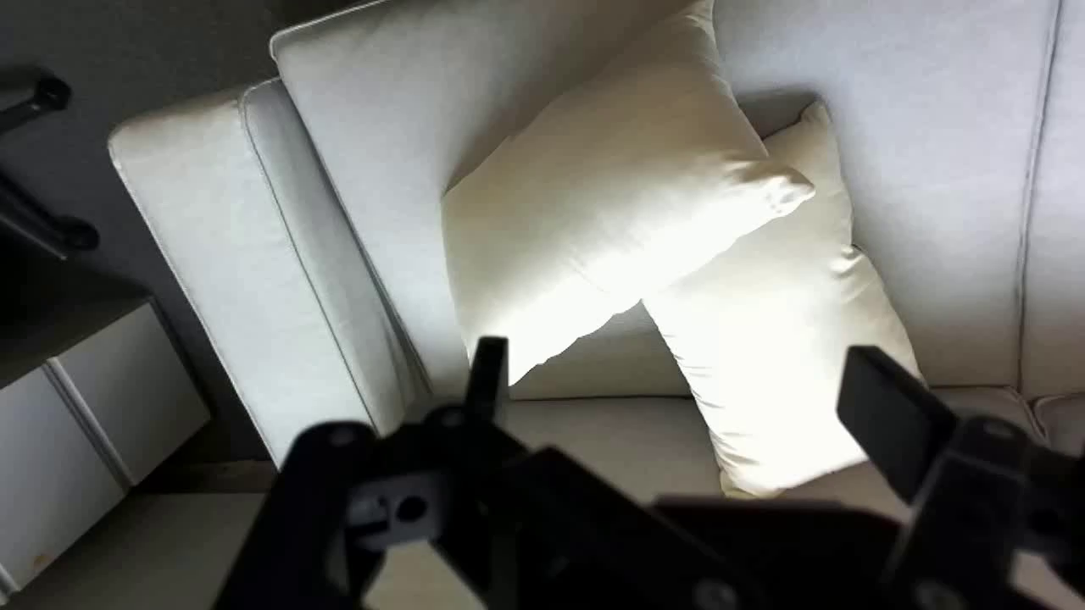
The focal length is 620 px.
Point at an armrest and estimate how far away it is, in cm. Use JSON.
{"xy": [246, 246], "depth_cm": 87.6}
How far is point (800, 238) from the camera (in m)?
0.658
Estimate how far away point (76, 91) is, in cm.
148.2
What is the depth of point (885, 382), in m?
0.139
